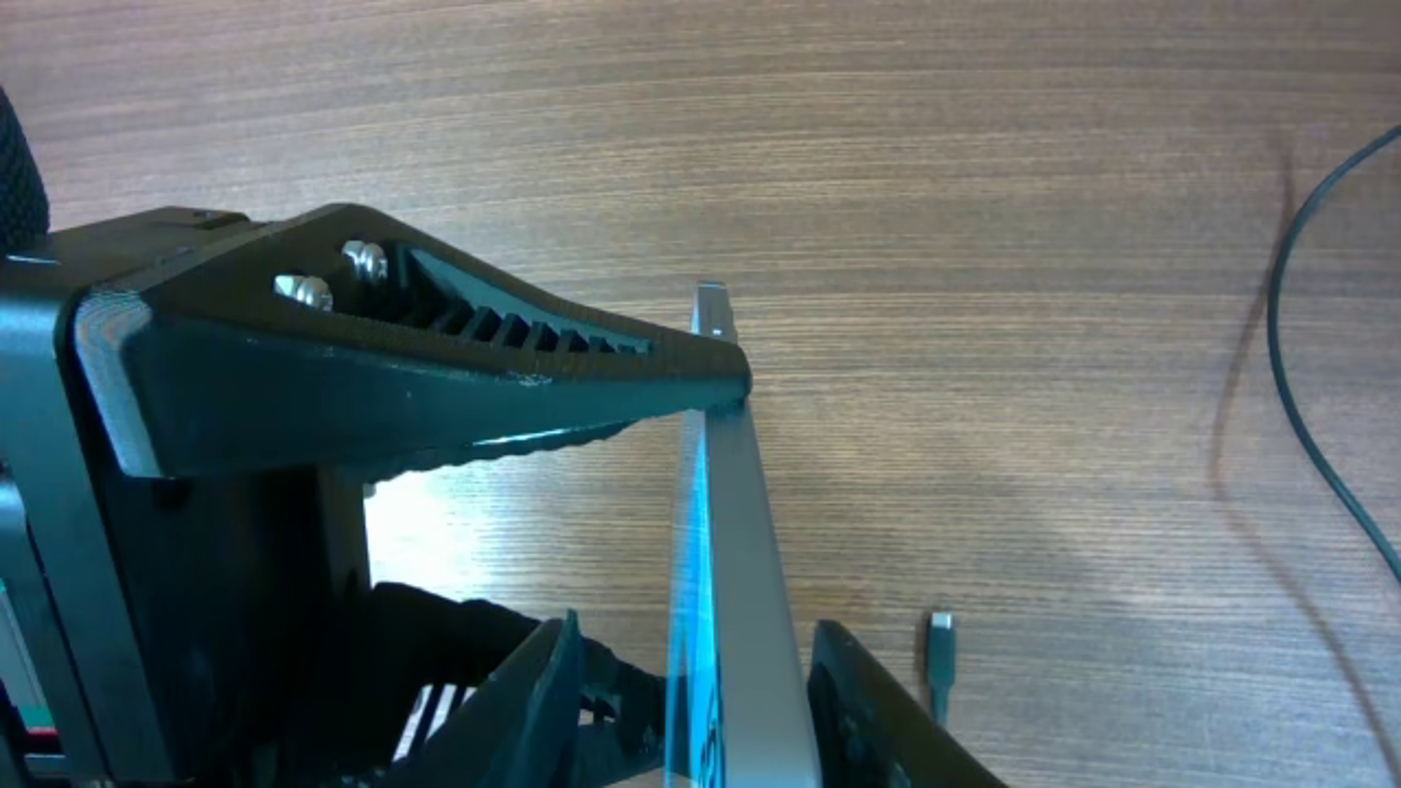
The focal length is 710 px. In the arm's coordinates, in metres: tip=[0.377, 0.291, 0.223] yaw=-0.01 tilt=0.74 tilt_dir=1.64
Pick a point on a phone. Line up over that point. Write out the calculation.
Phone: at (734, 592)
Going straight down, the gripper lands at: (735, 628)
Gap right in the image ~ 0.006 m
Gap up in the image ~ 0.007 m
Image right, in the arm's axes = (cos(yaw), sin(yaw)) = (cos(-0.01), sin(-0.01)) = (1.000, -0.010)
Image up, in the arm's axes = (-sin(yaw), cos(yaw)) = (0.010, 1.000)
Move = gap right * image right + gap up * image up = 0.006 * (1.000, -0.010) + 0.007 * (0.010, 1.000) = (0.006, 0.007) m
Goal = tip + move = (0.377, 0.291) + (0.006, 0.007) = (0.383, 0.298) m
Length of the move = sqrt(0.006**2 + 0.007**2) = 0.009 m
Lined up to begin with (within 0.02 m)? 0.009 < 0.02, so yes
